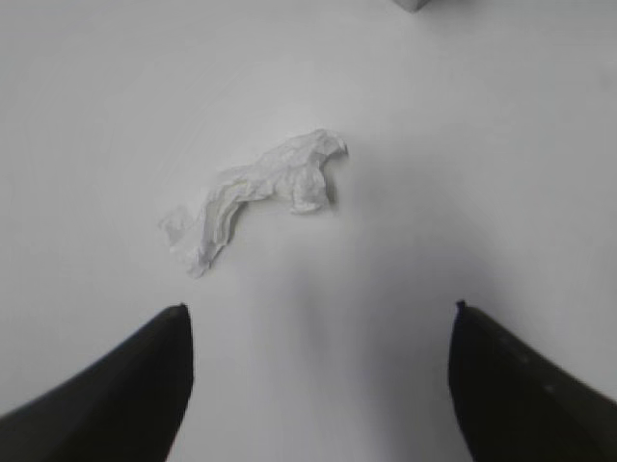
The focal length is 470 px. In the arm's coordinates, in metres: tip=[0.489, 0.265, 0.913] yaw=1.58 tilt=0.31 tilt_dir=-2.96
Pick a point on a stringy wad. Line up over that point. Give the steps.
Stringy wad: pixel (255, 197)
Spot straight below the gripper: (327, 258)
Gap right in the picture ≈ -0.038 m
Gap up in the picture ≈ 0.033 m
Picture right, in the arm's axes = (cos(yaw), sin(yaw)) = (cos(1.58), sin(1.58)) = (-0.009, 1.000)
Picture up, in the arm's axes = (-sin(yaw), cos(yaw)) = (-1.000, -0.009)
Move = gap right × picture right + gap up × picture up = -0.038 × (-0.009, 1.000) + 0.033 × (-1.000, -0.009) = (-0.033, -0.038) m
Goal = tip + move = (0.489, 0.265) + (-0.033, -0.038) = (0.456, 0.227) m
Distance to move = √((-0.033)² + (-0.038)²) = 0.050 m
Lined up before the move (within 0.02 m)? 0.050 ≥ 0.02, so no
